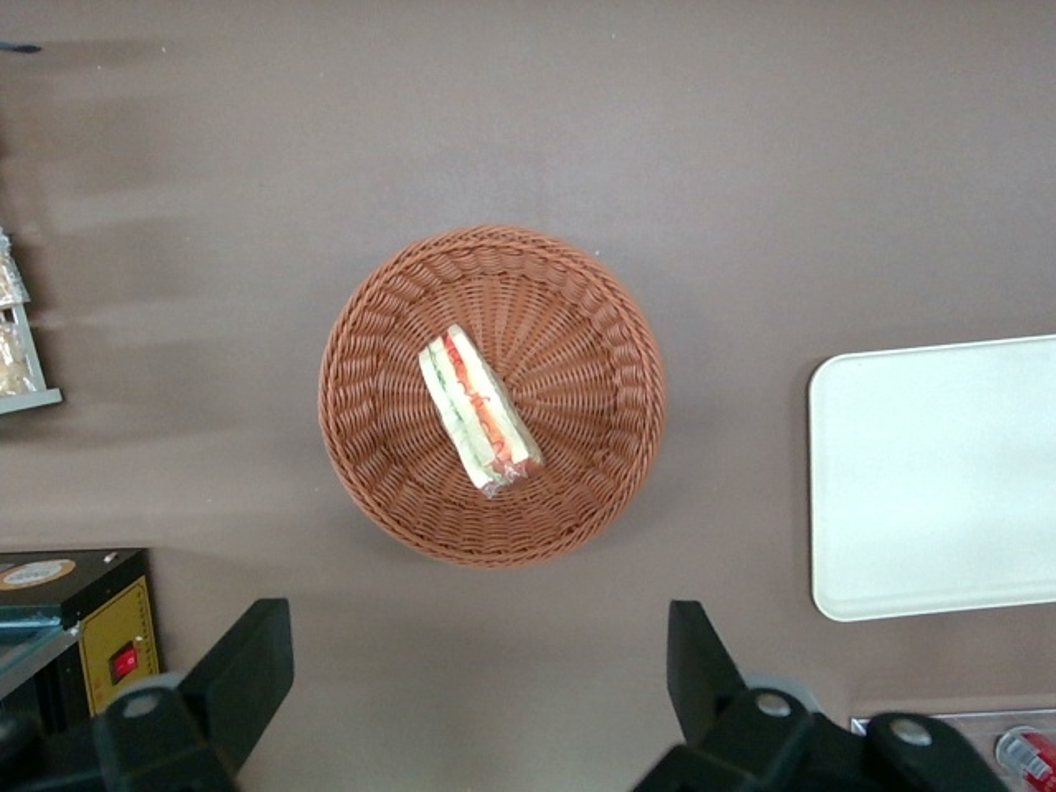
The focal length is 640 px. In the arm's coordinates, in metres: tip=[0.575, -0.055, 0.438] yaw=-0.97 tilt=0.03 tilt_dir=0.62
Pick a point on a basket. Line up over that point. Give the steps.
Basket: pixel (372, 447)
Where the gripper would land: (515, 404)
Gap right in the image: about -0.131 m
Gap up in the image: about -0.045 m
Image right, in the arm's axes = (cos(yaw), sin(yaw)) = (cos(-0.97), sin(-0.97)) = (0.565, -0.825)
Image up, in the arm's axes = (-sin(yaw), cos(yaw)) = (0.825, 0.565)
Move = gap right * image right + gap up * image up = -0.131 * (0.565, -0.825) + (-0.045) * (0.825, 0.565) = (-0.111, 0.083) m
New position = tip + move = (0.575, -0.055) + (-0.111, 0.083) = (0.464, 0.028) m
Distance to move = sqrt((-0.111)^2 + 0.083^2) = 0.139 m
Lined up before moving (within 0.02 m)? 0.139 >= 0.02, so no
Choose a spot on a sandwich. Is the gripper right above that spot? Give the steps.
Sandwich: pixel (477, 413)
Where the gripper would land: (515, 404)
Gap right in the image: about -0.029 m
Gap up in the image: about -0.002 m
Image right, in the arm's axes = (cos(yaw), sin(yaw)) = (cos(-0.97), sin(-0.97)) = (0.565, -0.825)
Image up, in the arm's axes = (-sin(yaw), cos(yaw)) = (0.825, 0.565)
Move = gap right * image right + gap up * image up = -0.029 * (0.565, -0.825) + (-0.002) * (0.825, 0.565) = (-0.018, 0.023) m
New position = tip + move = (0.575, -0.055) + (-0.018, 0.023) = (0.557, -0.032) m
Distance to move = sqrt((-0.018)^2 + 0.023^2) = 0.029 m
Lined up (within 0.02 m)? 0.029 >= 0.02, so no
